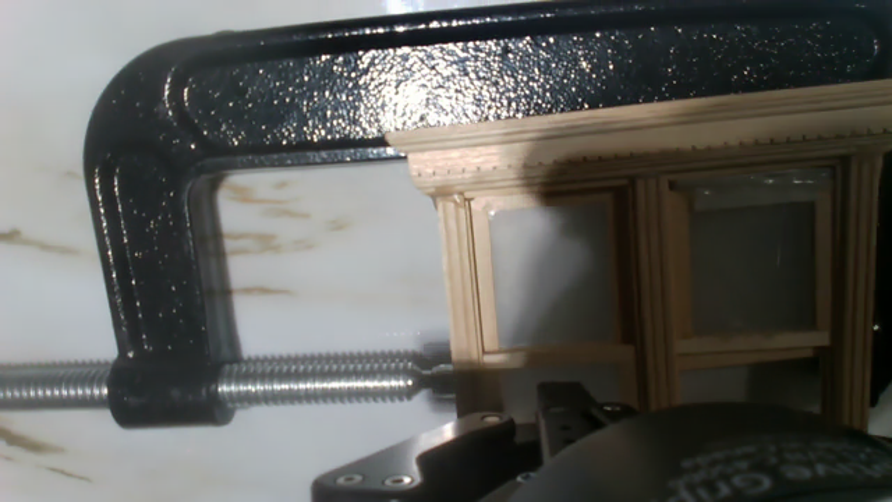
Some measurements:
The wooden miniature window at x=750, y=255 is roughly 4.9 centimetres across.
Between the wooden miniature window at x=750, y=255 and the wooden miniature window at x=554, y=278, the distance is 6.4 centimetres.
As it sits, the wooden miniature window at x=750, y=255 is 1.6 centimetres tall.
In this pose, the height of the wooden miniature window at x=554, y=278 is 1.6 centimetres.
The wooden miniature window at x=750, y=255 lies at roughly 20.8 centimetres from the camera.
